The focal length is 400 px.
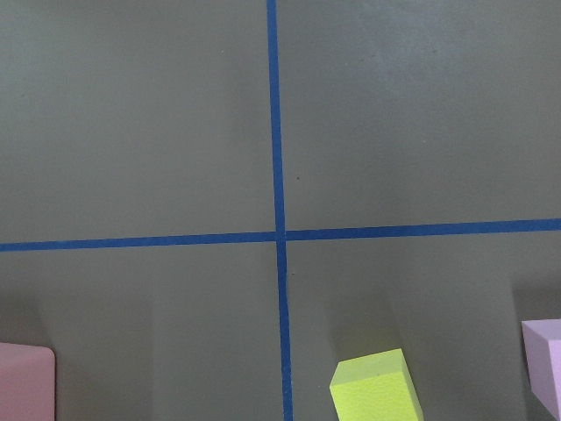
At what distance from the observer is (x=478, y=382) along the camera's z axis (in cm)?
35.7

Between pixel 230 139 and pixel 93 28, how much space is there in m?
0.22

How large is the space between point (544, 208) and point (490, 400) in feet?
0.57

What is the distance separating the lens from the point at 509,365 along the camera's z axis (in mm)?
351

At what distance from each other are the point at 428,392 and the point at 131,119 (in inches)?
16.34

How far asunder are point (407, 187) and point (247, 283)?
0.605 ft

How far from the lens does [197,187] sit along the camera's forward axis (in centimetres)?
43.4

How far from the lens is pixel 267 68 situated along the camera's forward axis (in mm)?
416

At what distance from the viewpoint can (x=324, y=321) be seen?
394 millimetres

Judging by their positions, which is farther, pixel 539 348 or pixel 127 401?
pixel 127 401

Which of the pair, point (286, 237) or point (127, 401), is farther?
point (127, 401)

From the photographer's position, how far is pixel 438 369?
366 millimetres

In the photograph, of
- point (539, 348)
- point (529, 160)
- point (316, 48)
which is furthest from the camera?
point (316, 48)

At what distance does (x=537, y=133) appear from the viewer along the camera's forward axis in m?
0.35

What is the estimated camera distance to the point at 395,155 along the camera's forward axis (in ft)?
1.25

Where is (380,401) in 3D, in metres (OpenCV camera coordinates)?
(0.079, 0.151, 0.317)

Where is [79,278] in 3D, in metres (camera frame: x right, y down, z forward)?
(-0.234, 0.081, 0.470)

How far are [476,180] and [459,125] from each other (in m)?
0.05

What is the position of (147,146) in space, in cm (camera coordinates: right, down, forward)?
(-14.8, -7.0, 45.1)

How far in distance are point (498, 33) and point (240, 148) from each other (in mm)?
262

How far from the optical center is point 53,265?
0.48 m

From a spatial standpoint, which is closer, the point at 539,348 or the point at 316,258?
the point at 539,348

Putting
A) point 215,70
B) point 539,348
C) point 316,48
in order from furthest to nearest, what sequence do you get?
1. point 215,70
2. point 316,48
3. point 539,348
